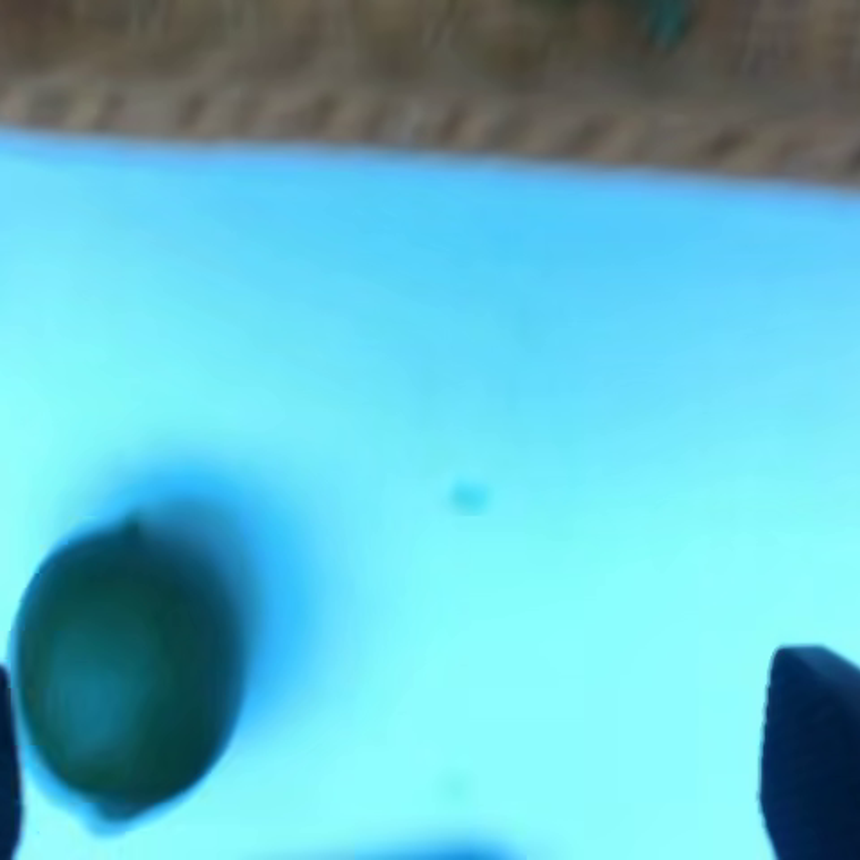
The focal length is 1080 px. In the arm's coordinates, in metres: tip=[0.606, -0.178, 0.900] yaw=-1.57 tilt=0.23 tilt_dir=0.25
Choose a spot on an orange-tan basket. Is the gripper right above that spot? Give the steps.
Orange-tan basket: at (755, 106)
Where the gripper would land: (406, 444)
Offset right in the image ≈ 0.070 m
Offset up in the image ≈ 0.078 m
Image right, in the arm's axes = (cos(yaw), sin(yaw)) = (cos(-1.57), sin(-1.57)) = (0.001, -1.000)
Image up, in the arm's axes = (-sin(yaw), cos(yaw)) = (1.000, 0.001)
Move = offset right × image right + offset up × image up = 0.070 × (0.001, -1.000) + 0.078 × (1.000, 0.001) = (0.078, -0.070) m
New position = tip + move = (0.606, -0.178) + (0.078, -0.070) = (0.684, -0.248) m
Length of the move = √(0.078² + (-0.070)²) = 0.105 m
Lined up (within 0.02 m)? 0.105 ≥ 0.02, so no
